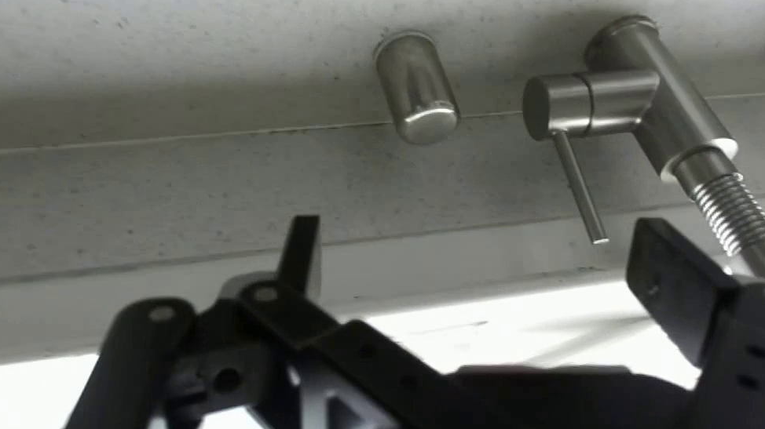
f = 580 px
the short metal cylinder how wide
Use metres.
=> 0.041 meters, roughly.
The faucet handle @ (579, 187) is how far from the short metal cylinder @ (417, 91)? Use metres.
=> Somewhere around 0.116 meters.
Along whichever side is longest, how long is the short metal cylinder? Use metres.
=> About 0.078 meters, I think.
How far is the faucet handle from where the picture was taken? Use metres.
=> I'd say 0.356 meters.
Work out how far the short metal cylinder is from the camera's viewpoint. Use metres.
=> Depth: 0.363 meters.
